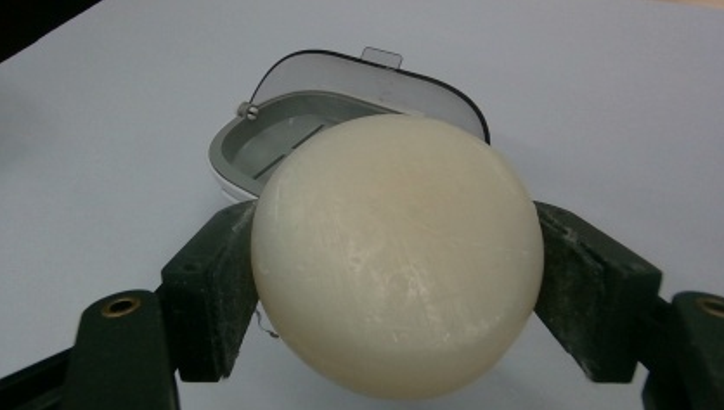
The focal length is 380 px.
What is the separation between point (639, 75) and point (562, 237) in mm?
207

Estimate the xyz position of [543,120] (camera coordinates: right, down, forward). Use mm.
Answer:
(105, -49, 218)

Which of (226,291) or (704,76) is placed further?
(704,76)

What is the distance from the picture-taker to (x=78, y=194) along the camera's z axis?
0.827ft

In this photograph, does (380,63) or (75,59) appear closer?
(380,63)

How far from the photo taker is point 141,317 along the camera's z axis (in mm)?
61

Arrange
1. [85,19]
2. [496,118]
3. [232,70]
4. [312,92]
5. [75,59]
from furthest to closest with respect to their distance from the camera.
1. [85,19]
2. [75,59]
3. [232,70]
4. [496,118]
5. [312,92]

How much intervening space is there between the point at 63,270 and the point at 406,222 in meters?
0.236

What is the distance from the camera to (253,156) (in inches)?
7.20

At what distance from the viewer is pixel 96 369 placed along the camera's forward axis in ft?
0.167

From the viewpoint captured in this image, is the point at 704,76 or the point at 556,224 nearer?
the point at 556,224

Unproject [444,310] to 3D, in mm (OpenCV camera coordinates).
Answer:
(15, 19, 69)

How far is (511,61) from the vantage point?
24.8 centimetres

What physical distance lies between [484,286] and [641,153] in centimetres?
17.8

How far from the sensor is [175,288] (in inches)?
2.51

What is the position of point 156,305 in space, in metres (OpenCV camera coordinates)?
(-0.035, 0.017, 0.063)

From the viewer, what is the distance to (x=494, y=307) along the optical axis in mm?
70

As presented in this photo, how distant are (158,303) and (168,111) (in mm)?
261

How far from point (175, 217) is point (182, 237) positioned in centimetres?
1.8

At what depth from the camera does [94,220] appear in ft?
0.775

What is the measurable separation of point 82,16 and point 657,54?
519 millimetres

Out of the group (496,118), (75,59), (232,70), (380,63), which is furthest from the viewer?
(75,59)

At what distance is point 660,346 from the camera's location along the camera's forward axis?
6.4 cm
